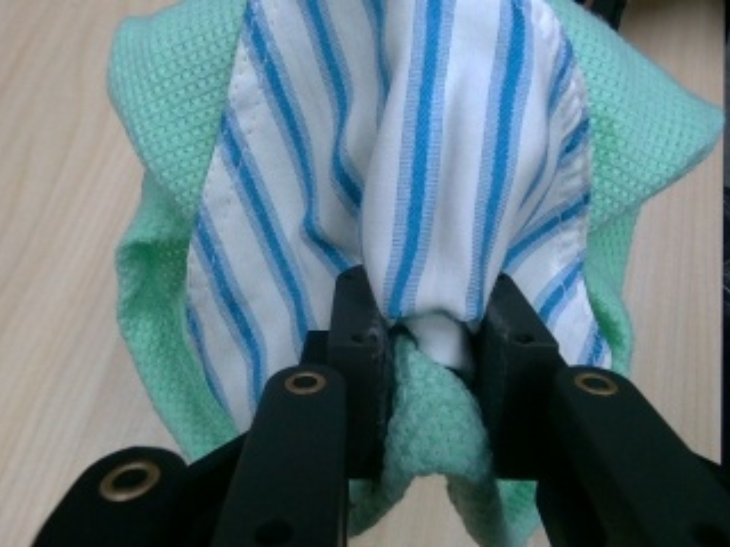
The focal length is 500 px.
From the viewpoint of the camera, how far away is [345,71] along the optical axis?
98 millimetres

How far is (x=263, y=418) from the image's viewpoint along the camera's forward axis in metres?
0.07

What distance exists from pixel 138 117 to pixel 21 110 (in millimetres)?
221

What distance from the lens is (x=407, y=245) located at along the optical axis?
0.09 meters

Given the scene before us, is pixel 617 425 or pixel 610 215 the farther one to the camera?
pixel 610 215

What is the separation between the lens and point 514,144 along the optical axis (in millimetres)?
85

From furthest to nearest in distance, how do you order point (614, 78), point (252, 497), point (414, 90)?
point (614, 78) → point (414, 90) → point (252, 497)

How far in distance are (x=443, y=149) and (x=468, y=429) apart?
0.05m

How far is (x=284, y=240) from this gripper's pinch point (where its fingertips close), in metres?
0.03

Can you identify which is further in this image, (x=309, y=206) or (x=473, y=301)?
(x=309, y=206)

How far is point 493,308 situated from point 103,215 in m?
0.23

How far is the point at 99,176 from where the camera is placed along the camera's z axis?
10.29 inches

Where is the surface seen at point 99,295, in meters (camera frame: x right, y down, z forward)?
(-0.129, 0.011, 0.241)

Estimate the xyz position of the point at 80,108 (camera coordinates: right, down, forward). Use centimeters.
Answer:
(-15.7, -9.2, 27.4)

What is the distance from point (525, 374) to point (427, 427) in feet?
0.06

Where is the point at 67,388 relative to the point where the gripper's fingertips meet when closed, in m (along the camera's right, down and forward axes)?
(-0.149, 0.046, 0.115)

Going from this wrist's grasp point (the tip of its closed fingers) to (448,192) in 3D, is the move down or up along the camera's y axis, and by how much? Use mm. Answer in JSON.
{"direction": "up", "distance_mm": 20}

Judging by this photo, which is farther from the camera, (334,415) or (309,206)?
(309,206)

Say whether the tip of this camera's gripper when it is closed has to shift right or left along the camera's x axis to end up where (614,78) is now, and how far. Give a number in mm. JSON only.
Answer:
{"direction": "right", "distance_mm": 41}

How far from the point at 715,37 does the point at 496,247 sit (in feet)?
1.06

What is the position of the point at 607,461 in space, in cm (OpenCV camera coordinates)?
(2.8, 2.2, 5.6)

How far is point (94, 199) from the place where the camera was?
0.26 metres

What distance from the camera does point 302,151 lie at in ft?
0.35

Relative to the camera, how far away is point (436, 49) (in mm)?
83

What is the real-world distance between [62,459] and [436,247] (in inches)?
8.45

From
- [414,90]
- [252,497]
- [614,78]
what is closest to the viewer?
[252,497]

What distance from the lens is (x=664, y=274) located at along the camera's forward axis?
25.4cm
